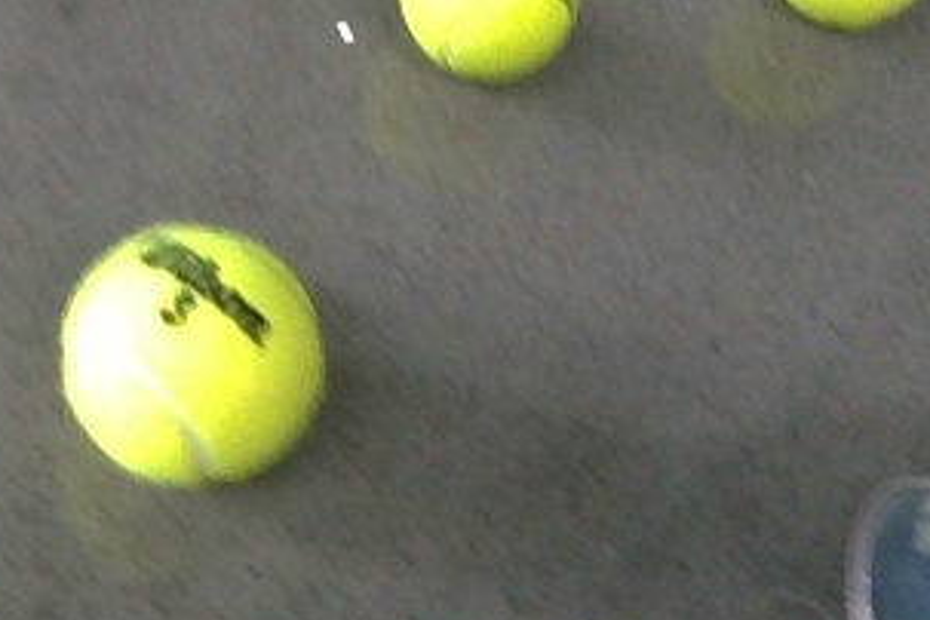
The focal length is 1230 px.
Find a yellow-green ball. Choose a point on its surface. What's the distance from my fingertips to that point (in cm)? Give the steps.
Where the fingertips would meet: pixel (453, 494), depth ≈ 10.2 cm
Yellow-green ball: pixel (194, 357), depth ≈ 29.9 cm
Forward = object depth − fingertip depth = 29.9 − 10.2 = 19.7 cm
Right of the fingertips ≈ -4.6 cm
Down from the fingertips ≈ 0.8 cm
Distance = √(forward² + right² + down²) = √(19.7² + (-4.6)² + 0.8²) = 20.2 cm
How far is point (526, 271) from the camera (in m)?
0.42
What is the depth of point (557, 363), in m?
0.40
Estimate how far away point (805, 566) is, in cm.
36.6
